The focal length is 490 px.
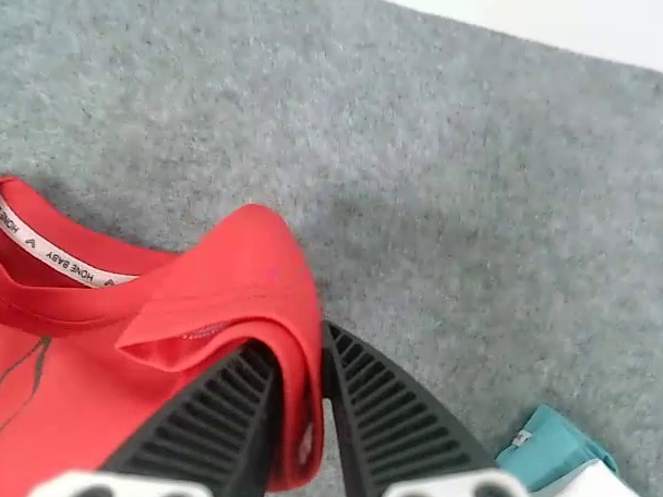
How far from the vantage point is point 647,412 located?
0.931 ft

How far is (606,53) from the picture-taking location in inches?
12.86

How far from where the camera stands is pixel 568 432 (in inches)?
9.55

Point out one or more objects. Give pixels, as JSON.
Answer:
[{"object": "red shirt", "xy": [207, 317]}]

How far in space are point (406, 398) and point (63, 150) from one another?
0.26 meters

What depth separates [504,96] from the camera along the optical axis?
311 millimetres

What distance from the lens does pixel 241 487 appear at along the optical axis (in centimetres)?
8.4

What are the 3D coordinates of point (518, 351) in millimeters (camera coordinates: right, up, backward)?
(108, -59, -281)

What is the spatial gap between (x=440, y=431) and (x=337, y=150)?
221 mm

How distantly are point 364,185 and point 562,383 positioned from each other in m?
0.16

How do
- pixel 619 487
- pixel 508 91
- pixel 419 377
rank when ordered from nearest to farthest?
pixel 619 487 → pixel 419 377 → pixel 508 91

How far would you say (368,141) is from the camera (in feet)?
0.96

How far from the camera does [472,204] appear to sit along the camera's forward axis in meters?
0.29

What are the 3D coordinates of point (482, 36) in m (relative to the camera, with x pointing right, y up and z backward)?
(0.098, 0.138, -0.319)

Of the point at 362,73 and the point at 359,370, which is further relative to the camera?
the point at 362,73

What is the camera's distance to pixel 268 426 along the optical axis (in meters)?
0.10

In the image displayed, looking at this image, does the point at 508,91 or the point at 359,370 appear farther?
the point at 508,91

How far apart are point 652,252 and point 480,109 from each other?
0.459 feet
